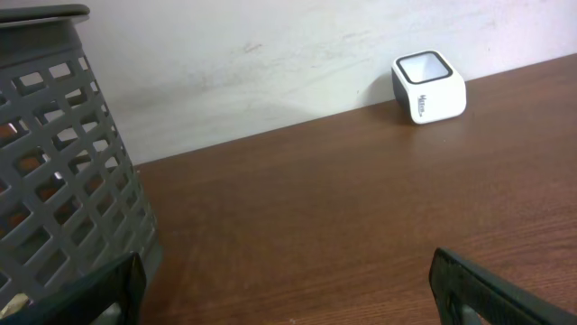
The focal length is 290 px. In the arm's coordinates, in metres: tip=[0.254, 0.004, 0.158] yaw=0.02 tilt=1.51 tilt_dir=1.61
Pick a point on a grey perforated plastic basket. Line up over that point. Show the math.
Grey perforated plastic basket: pixel (77, 216)
Going straight down, the gripper lands: below the image
Gap right in the image ≈ -0.190 m
Gap up in the image ≈ 0.119 m
Image right, in the arm's axes = (cos(yaw), sin(yaw)) = (cos(0.02), sin(0.02)) = (1.000, 0.020)
Image up, in the arm's axes = (-sin(yaw), cos(yaw)) = (-0.020, 1.000)
Move = gap right * image right + gap up * image up = -0.190 * (1.000, 0.020) + 0.119 * (-0.020, 1.000) = (-0.192, 0.115) m
New position = tip + move = (0.254, 0.004) + (-0.192, 0.115) = (0.062, 0.119) m
Distance to move = sqrt((-0.192)^2 + 0.115^2) = 0.224 m
Already lined up (within 0.02 m)? 0.224 >= 0.02, so no
